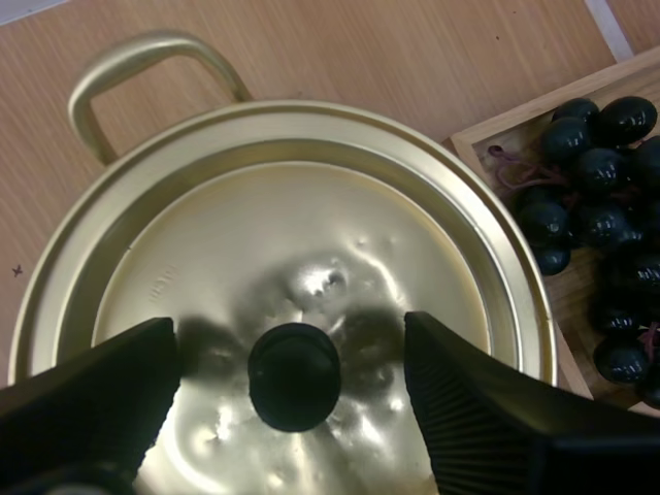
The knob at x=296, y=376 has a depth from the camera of 100 millimetres.
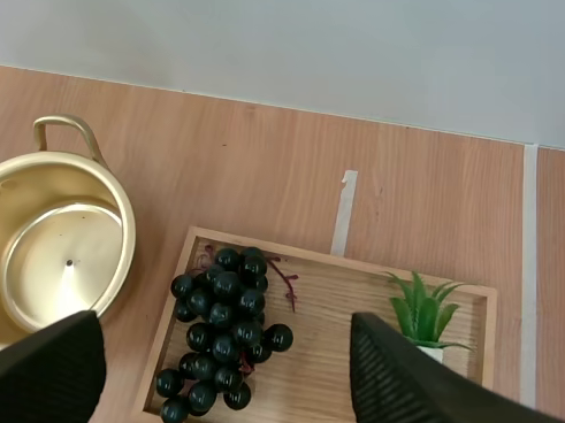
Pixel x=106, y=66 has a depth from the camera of 458 millimetres.
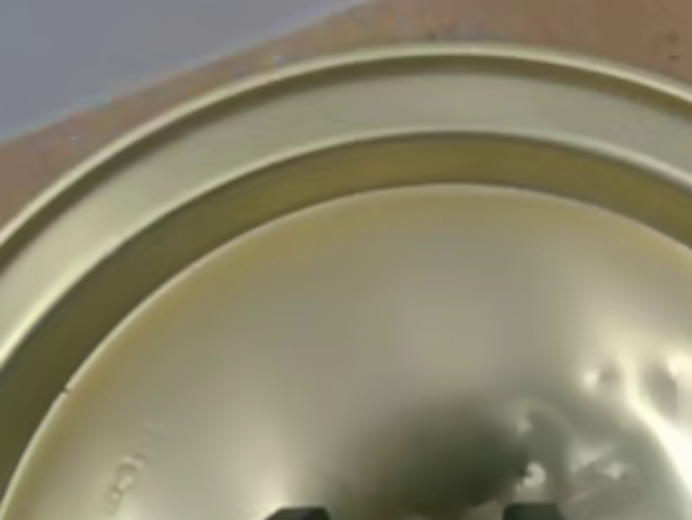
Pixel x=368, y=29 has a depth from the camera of 323 millimetres.
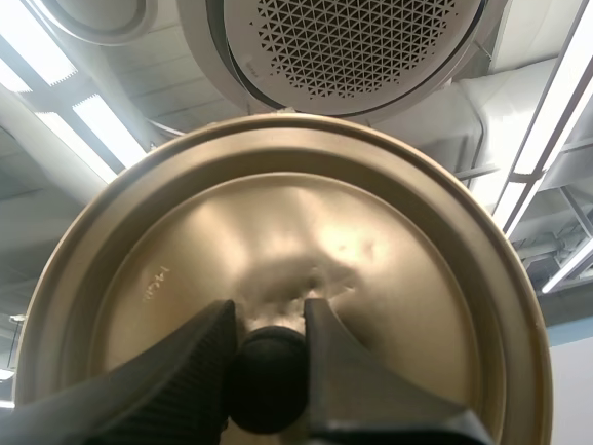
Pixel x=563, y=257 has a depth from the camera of 3859 millimetres.
